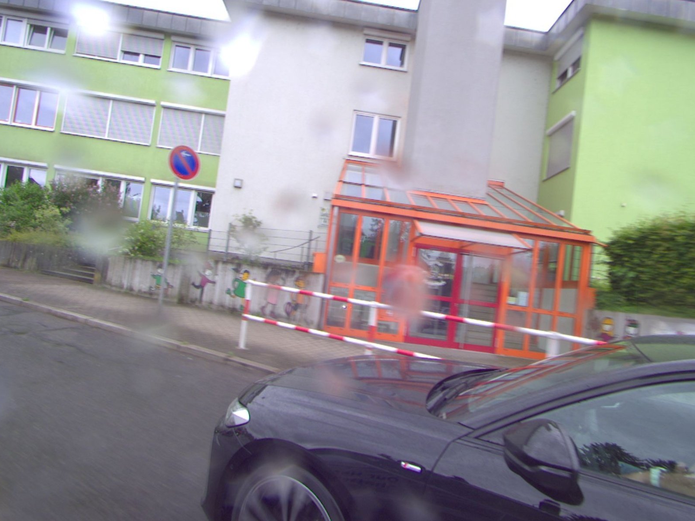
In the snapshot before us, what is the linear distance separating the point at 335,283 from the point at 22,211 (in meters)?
13.2

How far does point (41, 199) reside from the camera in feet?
56.3

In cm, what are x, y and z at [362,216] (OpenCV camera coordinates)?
(34, -94, 964)

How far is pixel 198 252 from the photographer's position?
18.5 m

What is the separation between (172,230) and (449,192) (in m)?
10.7

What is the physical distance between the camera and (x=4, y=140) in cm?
1871

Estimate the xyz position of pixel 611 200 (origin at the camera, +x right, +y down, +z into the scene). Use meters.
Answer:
(8.46, -1.83, 13.40)

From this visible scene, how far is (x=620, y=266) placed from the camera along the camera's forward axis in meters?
9.72

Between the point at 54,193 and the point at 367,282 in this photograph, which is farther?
the point at 54,193

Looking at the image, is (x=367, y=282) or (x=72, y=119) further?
(x=72, y=119)

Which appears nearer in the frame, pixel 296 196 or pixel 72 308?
pixel 72 308

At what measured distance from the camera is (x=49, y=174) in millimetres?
18624

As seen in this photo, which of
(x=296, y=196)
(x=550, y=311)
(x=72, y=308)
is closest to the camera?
(x=72, y=308)

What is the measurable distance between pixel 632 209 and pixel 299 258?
11.3m

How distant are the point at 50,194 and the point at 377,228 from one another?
43.9 feet

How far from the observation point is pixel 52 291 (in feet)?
33.8

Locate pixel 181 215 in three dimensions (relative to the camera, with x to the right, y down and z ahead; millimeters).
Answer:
(-7099, -1857, 18740)

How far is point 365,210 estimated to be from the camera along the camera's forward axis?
31.2 ft

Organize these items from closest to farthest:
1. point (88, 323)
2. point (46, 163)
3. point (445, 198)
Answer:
1. point (88, 323)
2. point (445, 198)
3. point (46, 163)

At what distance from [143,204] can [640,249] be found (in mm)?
17854

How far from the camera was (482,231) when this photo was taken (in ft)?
31.6

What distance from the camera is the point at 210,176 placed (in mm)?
18714

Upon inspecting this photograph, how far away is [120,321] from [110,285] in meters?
5.05
